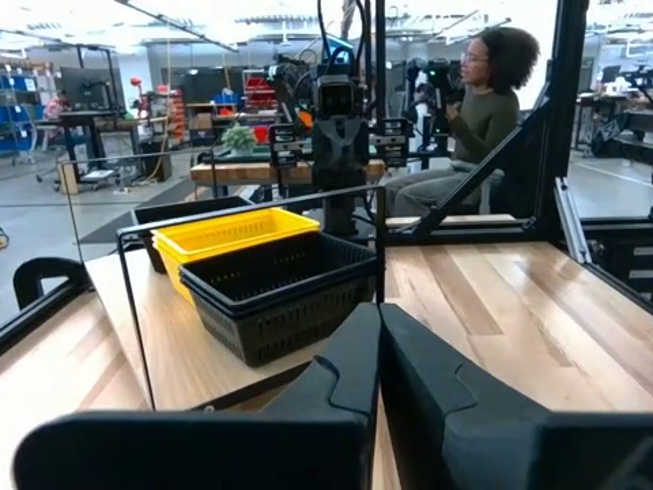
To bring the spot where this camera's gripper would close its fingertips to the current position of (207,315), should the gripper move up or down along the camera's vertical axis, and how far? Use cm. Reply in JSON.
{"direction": "down", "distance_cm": 4.0}

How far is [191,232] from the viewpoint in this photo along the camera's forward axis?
0.506 m

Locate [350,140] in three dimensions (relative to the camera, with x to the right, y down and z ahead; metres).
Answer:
(0.033, -0.144, 0.611)

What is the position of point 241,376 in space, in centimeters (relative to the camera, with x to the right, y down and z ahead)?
(-6.5, 10.1, 34.2)

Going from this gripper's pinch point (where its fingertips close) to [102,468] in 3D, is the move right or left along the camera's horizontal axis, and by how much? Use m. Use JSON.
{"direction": "left", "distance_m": 0.032}

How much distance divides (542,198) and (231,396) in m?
0.612

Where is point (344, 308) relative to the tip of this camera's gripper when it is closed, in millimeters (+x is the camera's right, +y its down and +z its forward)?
(2, 36, 278)

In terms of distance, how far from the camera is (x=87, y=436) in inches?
1.34

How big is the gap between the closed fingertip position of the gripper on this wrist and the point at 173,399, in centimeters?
26.2

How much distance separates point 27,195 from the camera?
488.8 cm

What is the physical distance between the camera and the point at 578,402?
35.8 cm

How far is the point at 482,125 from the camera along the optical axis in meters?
1.768

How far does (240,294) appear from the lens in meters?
0.427

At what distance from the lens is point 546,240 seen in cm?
72.9

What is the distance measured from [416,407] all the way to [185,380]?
0.307 m

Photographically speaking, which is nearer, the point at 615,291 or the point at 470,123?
the point at 615,291

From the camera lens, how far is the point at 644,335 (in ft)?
1.466

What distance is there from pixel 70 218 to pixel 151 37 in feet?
6.744

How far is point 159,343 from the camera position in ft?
1.299

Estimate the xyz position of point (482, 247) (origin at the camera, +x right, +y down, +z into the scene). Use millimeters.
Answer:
(258, 3, 719)

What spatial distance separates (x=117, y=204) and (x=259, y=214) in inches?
177.63

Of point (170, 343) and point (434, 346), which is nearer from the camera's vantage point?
point (434, 346)

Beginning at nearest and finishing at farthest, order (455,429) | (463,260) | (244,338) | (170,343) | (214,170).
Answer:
(455,429), (244,338), (170,343), (463,260), (214,170)

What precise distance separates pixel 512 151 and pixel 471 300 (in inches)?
11.58

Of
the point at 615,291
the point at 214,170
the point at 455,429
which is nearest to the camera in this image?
the point at 455,429

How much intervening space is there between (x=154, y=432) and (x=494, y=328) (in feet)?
1.614
